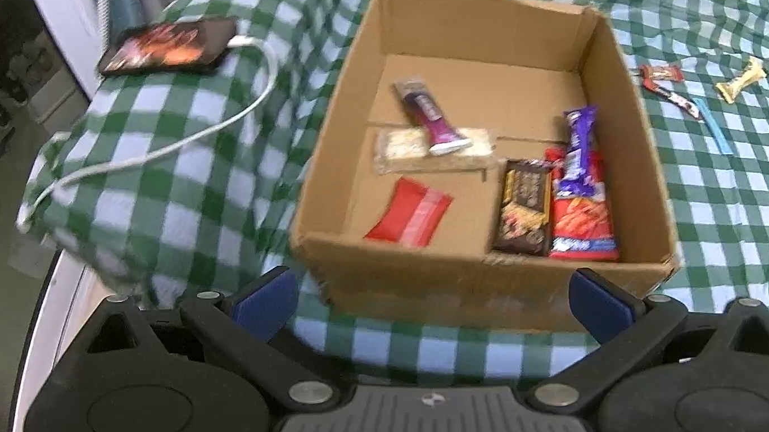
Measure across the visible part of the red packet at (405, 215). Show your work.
Physical span ~ 4.7 cm
Edges: (388, 206), (434, 231)
Apparent span = sqrt((434 - 388)**2 + (231 - 206)**2) = 52 px
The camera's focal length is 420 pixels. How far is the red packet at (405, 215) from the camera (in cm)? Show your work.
Distance from the camera = focal length * physical span / apparent span = 420 * 4.7 / 52 = 38.0 cm
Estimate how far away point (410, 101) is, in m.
0.445
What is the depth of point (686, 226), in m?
0.404
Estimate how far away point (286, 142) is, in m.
0.442
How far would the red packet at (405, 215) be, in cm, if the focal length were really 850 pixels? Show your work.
Distance from the camera = focal length * physical span / apparent span = 850 * 4.7 / 52 = 76.8 cm
